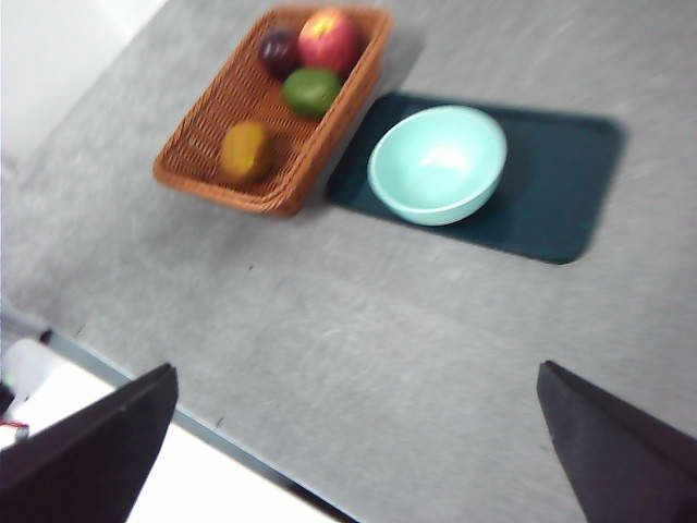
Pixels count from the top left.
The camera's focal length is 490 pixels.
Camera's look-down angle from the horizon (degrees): 56
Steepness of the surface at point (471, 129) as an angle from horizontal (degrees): 63
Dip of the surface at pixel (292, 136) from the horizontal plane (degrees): 2
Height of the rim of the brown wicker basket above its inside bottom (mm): 53
